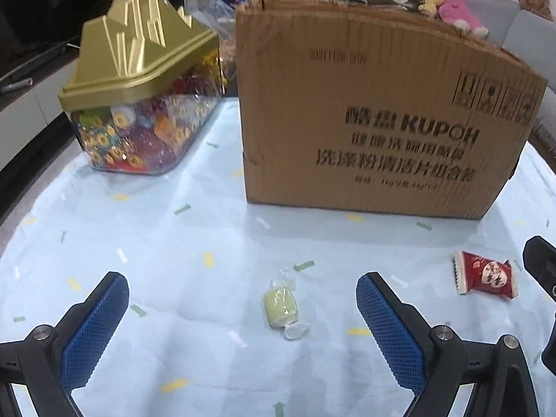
**For a two-finger grasp, how wide is the pale green candy @ <282, 311>?**
0.7 inches.

**The red candy @ <475, 268> is how far from the pale green candy @ <282, 311>?**
5.9 inches.

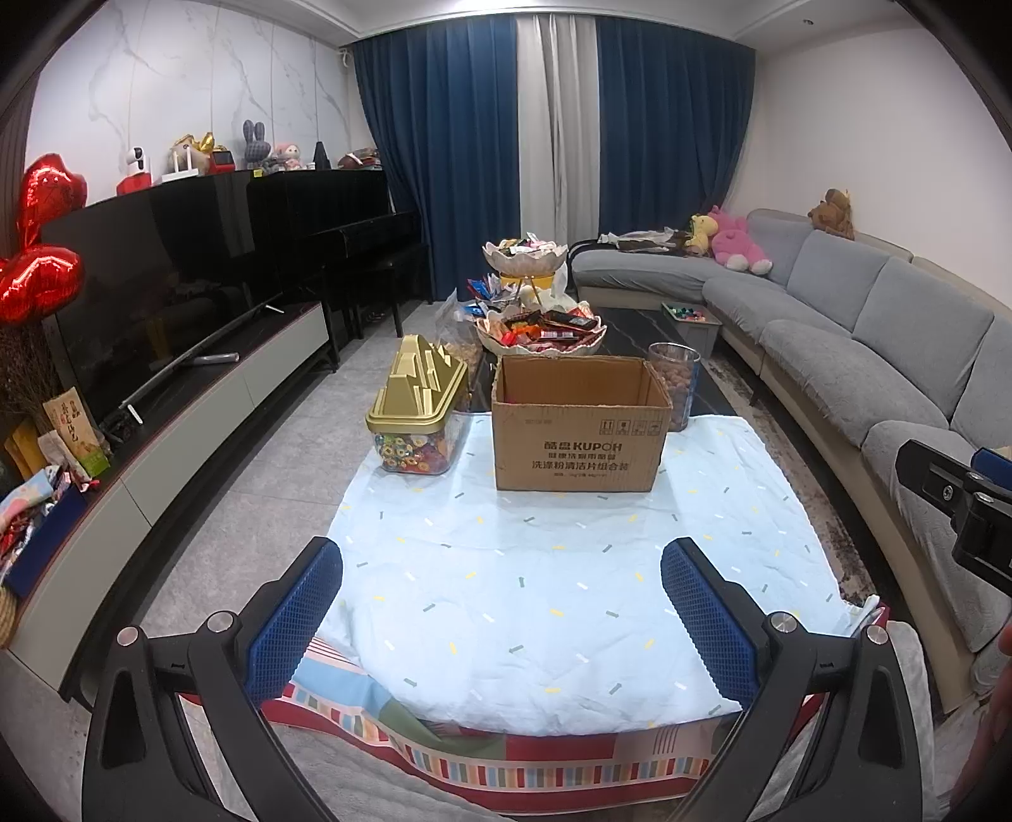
**For a two-finger grasp, how wide is the cardboard box?**
9.0 inches.

**The television @ <191, 258> is how far from the cardboard box @ <581, 423>?**
63.3 inches.

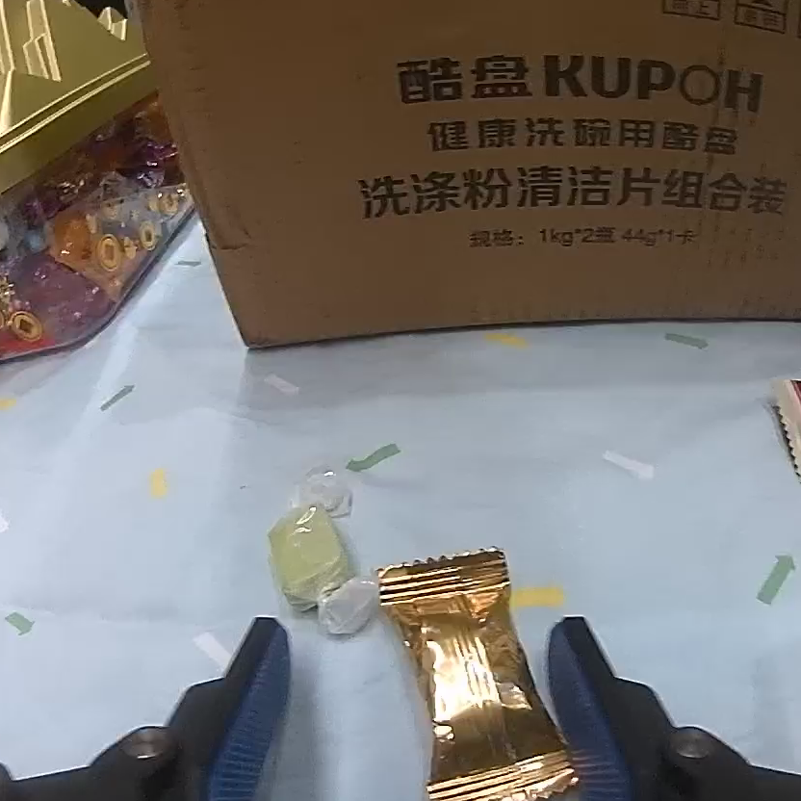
**The cardboard box @ <523, 91> is how far from the ridged gold lid @ <31, 74>?**
8.9 inches.

